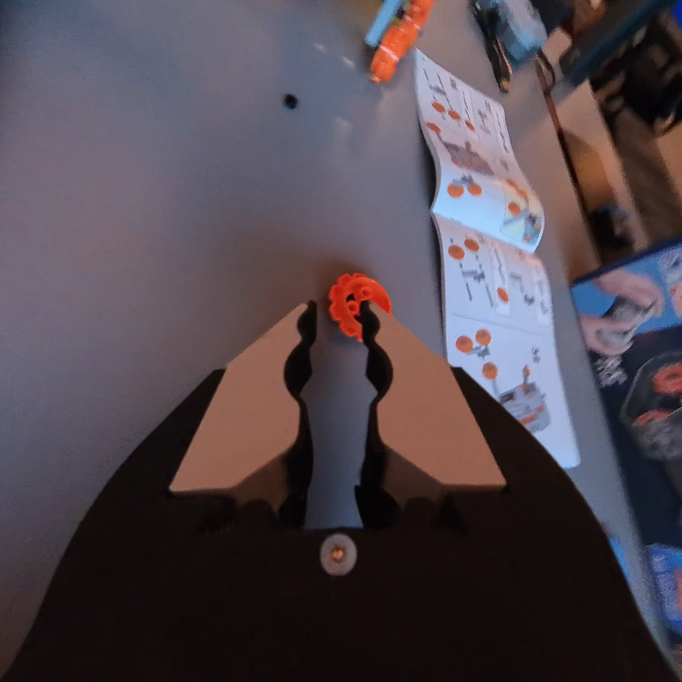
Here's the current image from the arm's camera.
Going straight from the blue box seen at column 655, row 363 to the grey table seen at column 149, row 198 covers 14.3 inches.
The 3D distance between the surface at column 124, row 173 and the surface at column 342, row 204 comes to 4.6 inches.
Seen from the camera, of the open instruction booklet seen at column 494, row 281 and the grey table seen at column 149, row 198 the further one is the open instruction booklet.
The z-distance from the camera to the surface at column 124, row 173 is 5.8 inches.
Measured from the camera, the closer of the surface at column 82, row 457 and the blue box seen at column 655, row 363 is the surface at column 82, row 457.
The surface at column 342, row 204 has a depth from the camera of 8.0 inches.
